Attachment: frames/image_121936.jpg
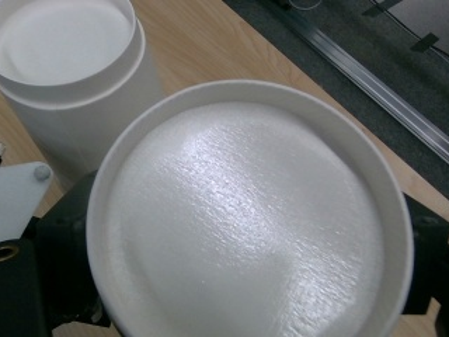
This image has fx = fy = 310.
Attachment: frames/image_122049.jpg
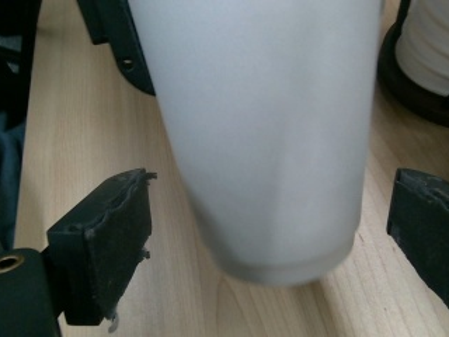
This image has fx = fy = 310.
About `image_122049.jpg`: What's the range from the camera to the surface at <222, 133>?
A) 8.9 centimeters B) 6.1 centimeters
A) 8.9 centimeters

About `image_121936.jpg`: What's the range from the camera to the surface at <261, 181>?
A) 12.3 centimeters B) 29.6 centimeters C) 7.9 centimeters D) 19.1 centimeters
C) 7.9 centimeters

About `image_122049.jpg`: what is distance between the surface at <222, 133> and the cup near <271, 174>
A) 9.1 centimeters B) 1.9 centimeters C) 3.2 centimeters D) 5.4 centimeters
B) 1.9 centimeters

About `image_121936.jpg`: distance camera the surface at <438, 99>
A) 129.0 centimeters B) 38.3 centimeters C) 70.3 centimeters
A) 129.0 centimeters

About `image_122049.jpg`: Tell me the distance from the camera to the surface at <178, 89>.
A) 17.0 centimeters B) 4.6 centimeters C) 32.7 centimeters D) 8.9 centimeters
D) 8.9 centimeters

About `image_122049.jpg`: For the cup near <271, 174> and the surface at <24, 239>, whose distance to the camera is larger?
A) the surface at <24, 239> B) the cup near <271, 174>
A) the surface at <24, 239>

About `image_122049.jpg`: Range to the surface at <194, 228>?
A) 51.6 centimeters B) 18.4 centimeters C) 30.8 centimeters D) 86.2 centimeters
B) 18.4 centimeters

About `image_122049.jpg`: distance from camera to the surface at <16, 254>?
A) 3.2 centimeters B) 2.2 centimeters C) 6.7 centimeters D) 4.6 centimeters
C) 6.7 centimeters

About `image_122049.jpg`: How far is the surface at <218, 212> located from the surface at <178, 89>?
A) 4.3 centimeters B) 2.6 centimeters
A) 4.3 centimeters

